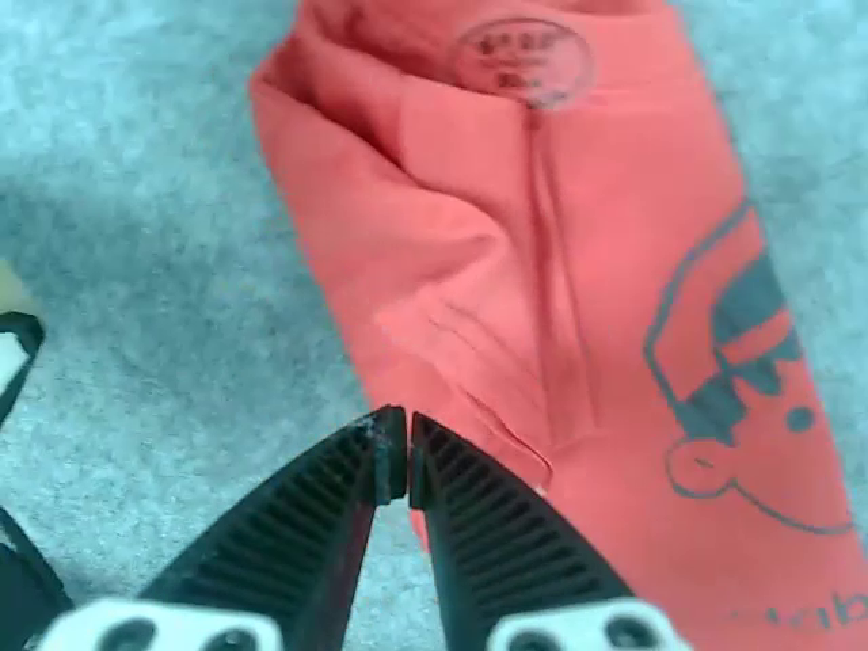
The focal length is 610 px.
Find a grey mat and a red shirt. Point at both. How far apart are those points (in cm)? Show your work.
Grey mat: pixel (137, 204), depth ≈ 18.0 cm
Red shirt: pixel (543, 271), depth ≈ 17.8 cm
Difference across the image ≈ 12.0 cm
Depth difference = 18.0 − 17.8 = 0.2 cm
Total distance = √(difference across the image² + depth difference²) = √(12.0² + 0.2²) = 12.0 cm
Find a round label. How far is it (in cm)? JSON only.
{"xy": [522, 57], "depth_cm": 16.1}
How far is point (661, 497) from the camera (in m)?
0.21
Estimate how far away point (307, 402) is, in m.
0.21
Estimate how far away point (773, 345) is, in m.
0.20
